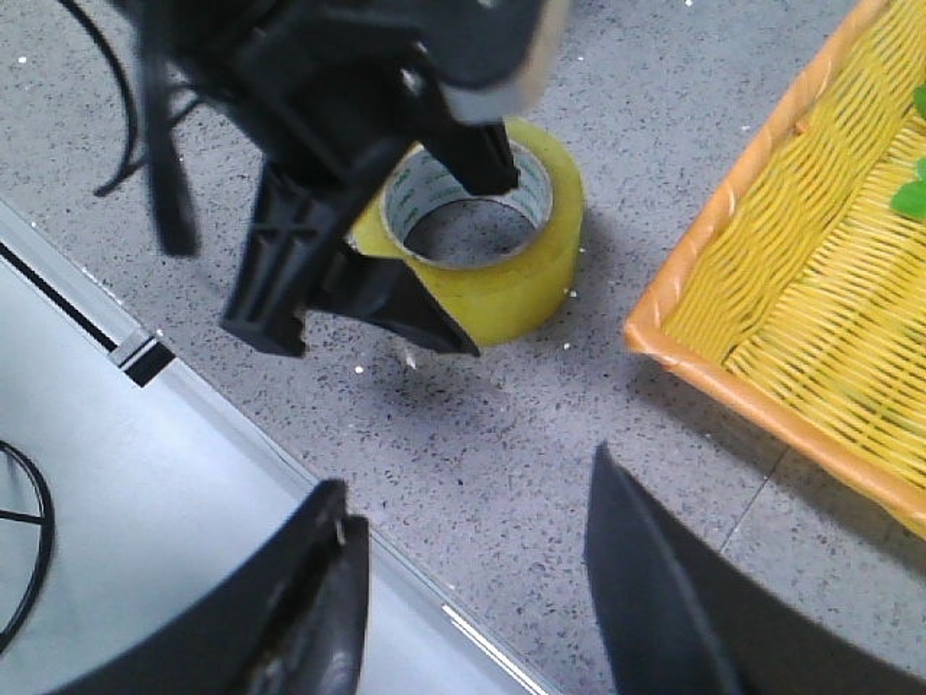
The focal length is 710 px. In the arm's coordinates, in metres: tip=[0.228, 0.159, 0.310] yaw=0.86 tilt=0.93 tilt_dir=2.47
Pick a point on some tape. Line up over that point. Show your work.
Tape: pixel (502, 300)
Where the gripper would land: (502, 684)
Error right in the picture ≈ 0.007 m
Error up in the picture ≈ 0.146 m
Picture right, in the arm's axes = (cos(yaw), sin(yaw)) = (cos(0.86), sin(0.86)) = (0.652, 0.758)
Picture up, in the arm's axes = (-sin(yaw), cos(yaw)) = (-0.758, 0.652)
Move = error right × picture right + error up × picture up = 0.007 × (0.652, 0.758) + 0.146 × (-0.758, 0.652) = (-0.106, 0.100) m
New position = tip + move = (0.228, 0.159) + (-0.106, 0.100) = (0.122, 0.259) m
Length of the move = √((-0.106)² + 0.100²) = 0.146 m
Lined up before the move (within 0.02 m)? 0.146 ≥ 0.02, so no
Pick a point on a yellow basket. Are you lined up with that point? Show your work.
Yellow basket: pixel (786, 304)
Where the gripper would land: (502, 684)
Error right in the picture ≈ 0.140 m
Error up in the picture ≈ 0.155 m
Picture right, in the arm's axes = (cos(yaw), sin(yaw)) = (cos(0.86), sin(0.86)) = (0.652, 0.758)
Picture up, in the arm's axes = (-sin(yaw), cos(yaw)) = (-0.758, 0.652)
Move = error right × picture right + error up × picture up = 0.140 × (0.652, 0.758) + 0.155 × (-0.758, 0.652) = (-0.026, 0.207) m
New position = tip + move = (0.228, 0.159) + (-0.026, 0.207) = (0.202, 0.366) m
Length of the move = √((-0.026)² + 0.207²) = 0.209 m
Lined up (within 0.02 m)? 0.209 ≥ 0.02, so no
